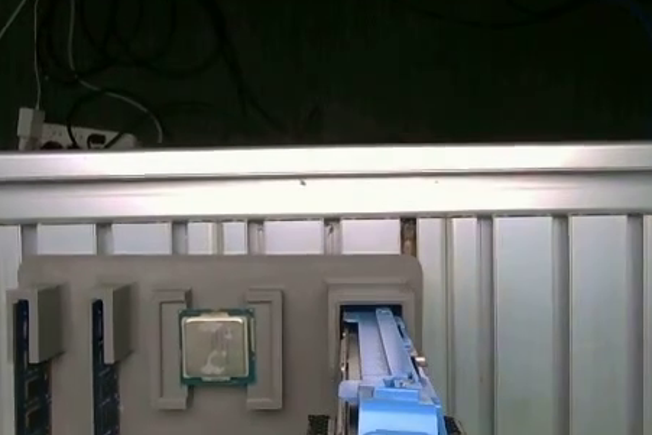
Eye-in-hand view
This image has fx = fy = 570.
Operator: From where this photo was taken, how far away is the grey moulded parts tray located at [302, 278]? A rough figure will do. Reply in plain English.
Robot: Its depth is about 29 centimetres.
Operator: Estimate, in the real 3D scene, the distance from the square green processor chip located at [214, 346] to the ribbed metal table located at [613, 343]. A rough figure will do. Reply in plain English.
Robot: Looks like 21 centimetres.
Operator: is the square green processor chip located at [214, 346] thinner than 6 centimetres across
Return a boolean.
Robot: true
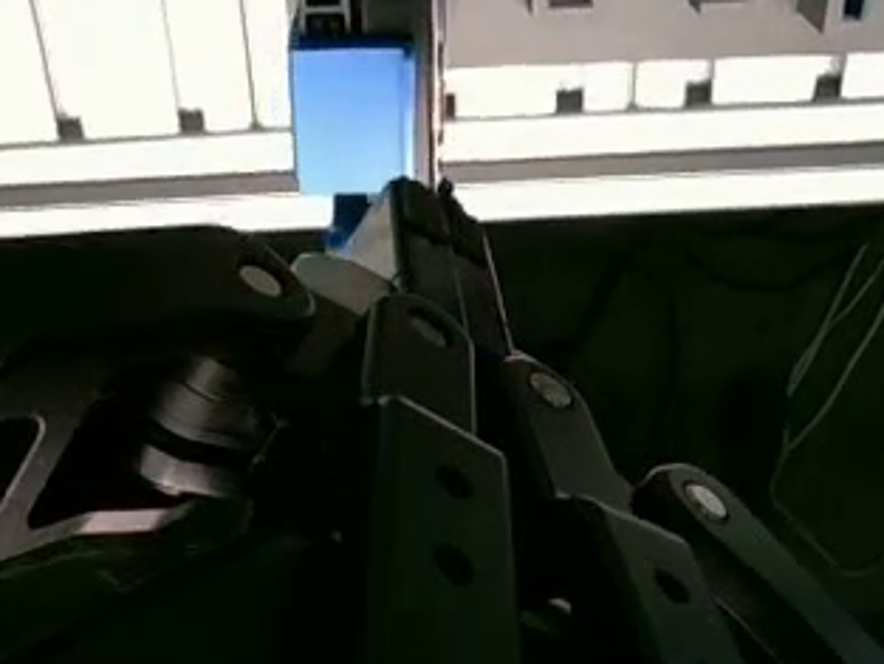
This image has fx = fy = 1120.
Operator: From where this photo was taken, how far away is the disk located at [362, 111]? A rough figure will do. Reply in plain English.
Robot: Its depth is about 19 centimetres.
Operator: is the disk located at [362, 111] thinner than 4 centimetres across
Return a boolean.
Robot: true
